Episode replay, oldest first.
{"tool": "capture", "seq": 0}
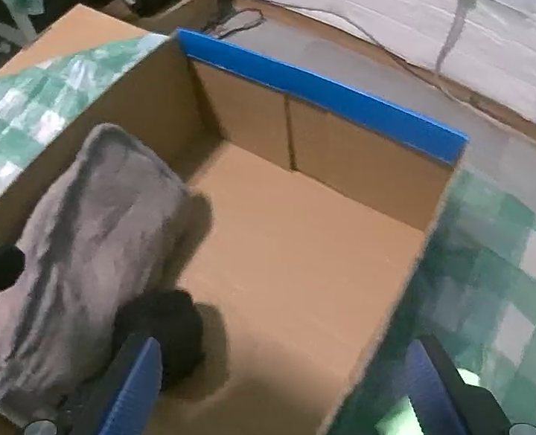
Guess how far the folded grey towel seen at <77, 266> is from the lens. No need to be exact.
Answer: Close to 28 cm.
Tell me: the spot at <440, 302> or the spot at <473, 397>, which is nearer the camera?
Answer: It looks like the spot at <473, 397> is nearer.
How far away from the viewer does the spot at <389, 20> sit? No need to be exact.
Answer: Looks like 85 cm.
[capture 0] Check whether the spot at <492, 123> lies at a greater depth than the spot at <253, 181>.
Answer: Yes.
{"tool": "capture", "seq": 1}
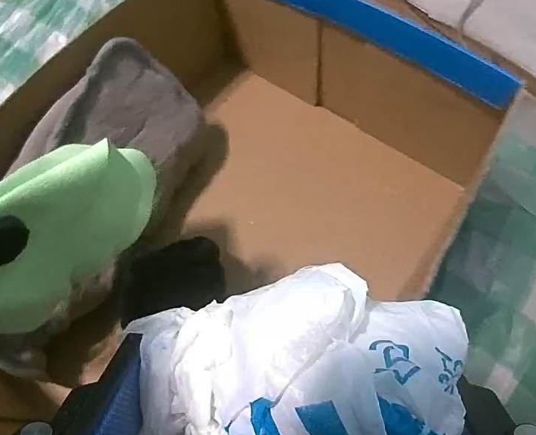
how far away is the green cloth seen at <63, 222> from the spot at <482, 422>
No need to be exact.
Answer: It's about 15 cm.
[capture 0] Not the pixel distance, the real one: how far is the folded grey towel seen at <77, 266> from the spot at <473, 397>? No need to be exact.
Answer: Just about 26 cm.
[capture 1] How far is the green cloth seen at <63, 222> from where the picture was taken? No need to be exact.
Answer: Its depth is about 16 cm.
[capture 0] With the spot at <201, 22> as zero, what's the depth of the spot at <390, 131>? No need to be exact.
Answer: -77 cm, approximately.
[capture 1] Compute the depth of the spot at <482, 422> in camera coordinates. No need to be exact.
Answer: Somewhere near 8 cm.
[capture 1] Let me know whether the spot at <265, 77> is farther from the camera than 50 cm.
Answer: No.
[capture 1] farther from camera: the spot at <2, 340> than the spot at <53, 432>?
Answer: Yes.
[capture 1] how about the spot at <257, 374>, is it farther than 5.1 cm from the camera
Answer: Yes.
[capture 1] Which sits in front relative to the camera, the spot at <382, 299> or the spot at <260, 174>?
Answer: That would be the spot at <382, 299>.
